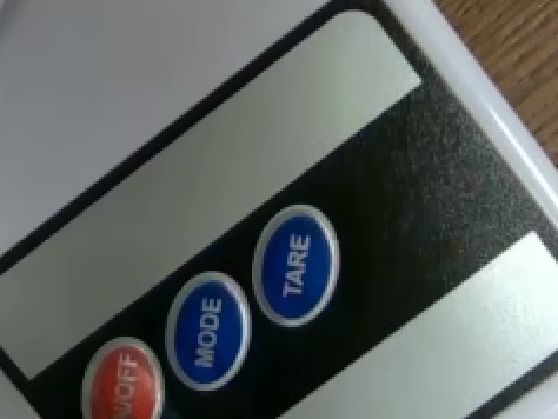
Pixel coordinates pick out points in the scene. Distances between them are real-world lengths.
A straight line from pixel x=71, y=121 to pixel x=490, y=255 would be 0.057m long.
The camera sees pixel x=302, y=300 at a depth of 0.102m.
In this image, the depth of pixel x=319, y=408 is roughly 0.103m.
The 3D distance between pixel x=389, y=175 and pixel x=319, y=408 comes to 0.032m.
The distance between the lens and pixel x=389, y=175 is 0.102m.
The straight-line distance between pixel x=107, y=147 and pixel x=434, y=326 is 0.049m.
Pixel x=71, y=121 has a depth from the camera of 0.097m.
